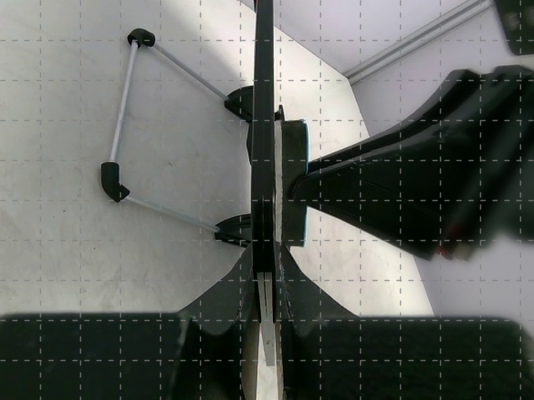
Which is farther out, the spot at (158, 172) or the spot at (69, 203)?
the spot at (158, 172)

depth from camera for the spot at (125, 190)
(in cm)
approx. 22.6 centimetres

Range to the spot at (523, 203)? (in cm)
approx. 17.4 centimetres

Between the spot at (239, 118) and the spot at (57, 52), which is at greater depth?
the spot at (239, 118)

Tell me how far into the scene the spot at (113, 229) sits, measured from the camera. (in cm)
approx. 21.5 centimetres

